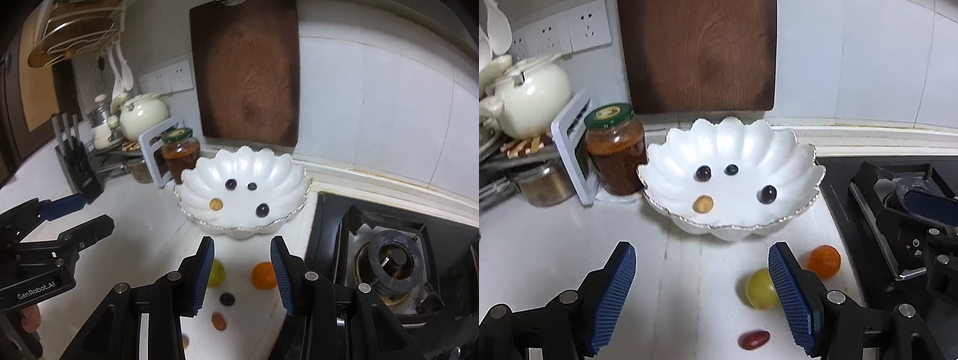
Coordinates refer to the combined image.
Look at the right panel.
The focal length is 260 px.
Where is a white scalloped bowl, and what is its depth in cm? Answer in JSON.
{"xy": [797, 163], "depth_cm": 42.2}
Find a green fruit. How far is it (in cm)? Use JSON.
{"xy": [759, 289], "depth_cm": 25.3}
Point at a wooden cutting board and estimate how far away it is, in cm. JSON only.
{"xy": [697, 11], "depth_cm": 36.1}
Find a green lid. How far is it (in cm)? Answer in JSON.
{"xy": [609, 115], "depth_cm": 37.4}
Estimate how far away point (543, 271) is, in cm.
32.4
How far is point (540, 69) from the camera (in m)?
0.337
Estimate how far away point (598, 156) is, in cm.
38.3
